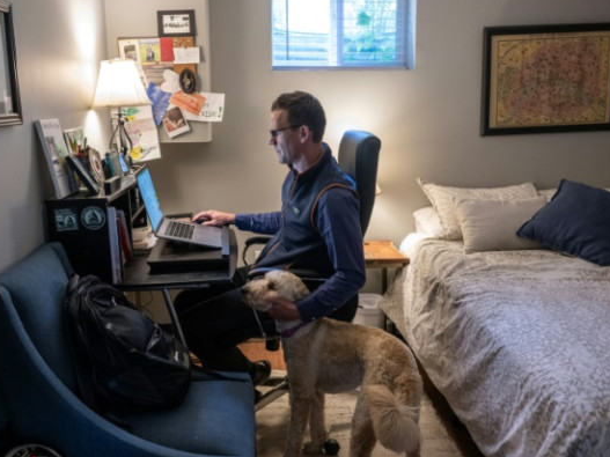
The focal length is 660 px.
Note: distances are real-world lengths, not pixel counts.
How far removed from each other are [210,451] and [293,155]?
1.18 m

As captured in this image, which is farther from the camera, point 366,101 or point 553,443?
point 366,101

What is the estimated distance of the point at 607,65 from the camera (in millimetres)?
3887

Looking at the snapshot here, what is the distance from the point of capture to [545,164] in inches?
156

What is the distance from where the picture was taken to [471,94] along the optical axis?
384 cm

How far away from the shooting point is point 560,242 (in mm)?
3265

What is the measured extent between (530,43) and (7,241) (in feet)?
10.1

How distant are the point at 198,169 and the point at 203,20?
80 centimetres

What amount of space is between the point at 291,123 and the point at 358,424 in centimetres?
110

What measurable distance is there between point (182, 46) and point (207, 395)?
2.02 meters

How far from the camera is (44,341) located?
1.68 metres

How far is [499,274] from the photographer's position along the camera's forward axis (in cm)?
296

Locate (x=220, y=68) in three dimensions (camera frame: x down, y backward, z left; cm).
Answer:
(-87, -362, 46)

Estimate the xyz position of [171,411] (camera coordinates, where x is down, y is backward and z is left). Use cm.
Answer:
(53, -188, 39)

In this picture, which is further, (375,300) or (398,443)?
(375,300)

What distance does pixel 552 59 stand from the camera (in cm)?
383

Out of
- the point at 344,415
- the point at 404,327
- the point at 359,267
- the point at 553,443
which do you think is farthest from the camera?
the point at 404,327

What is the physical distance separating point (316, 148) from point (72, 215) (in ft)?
2.99

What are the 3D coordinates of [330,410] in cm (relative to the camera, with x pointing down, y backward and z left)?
(81, -291, -11)

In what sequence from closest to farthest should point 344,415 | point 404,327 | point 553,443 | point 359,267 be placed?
1. point 553,443
2. point 359,267
3. point 344,415
4. point 404,327

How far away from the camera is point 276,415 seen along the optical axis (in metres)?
2.85

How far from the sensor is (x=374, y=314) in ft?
11.9

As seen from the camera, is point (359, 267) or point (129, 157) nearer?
point (359, 267)
